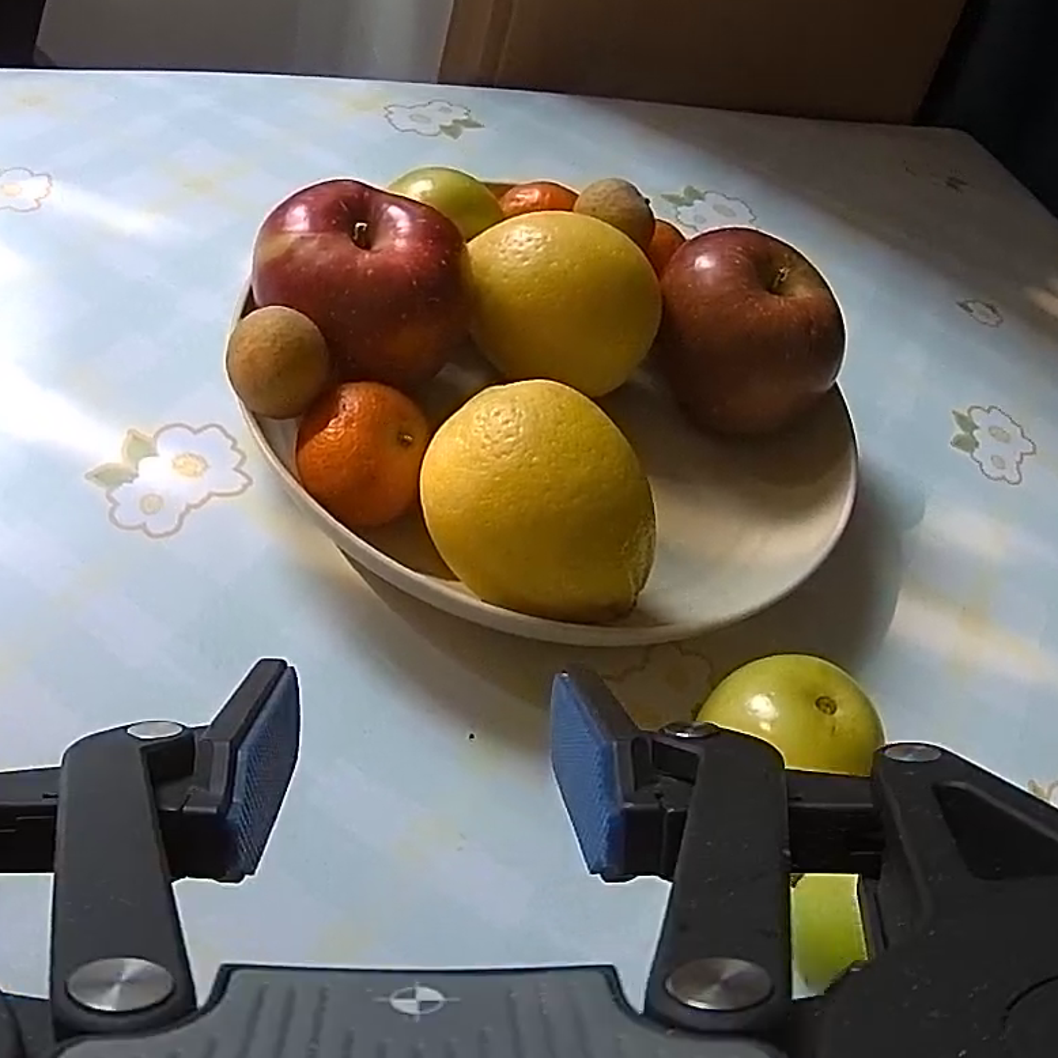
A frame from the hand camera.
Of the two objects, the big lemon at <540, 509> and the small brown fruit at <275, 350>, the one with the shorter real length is the small brown fruit.
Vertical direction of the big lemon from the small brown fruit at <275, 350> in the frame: down
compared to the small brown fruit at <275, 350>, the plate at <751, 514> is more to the right in this shot.
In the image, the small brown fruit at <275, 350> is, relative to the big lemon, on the left.
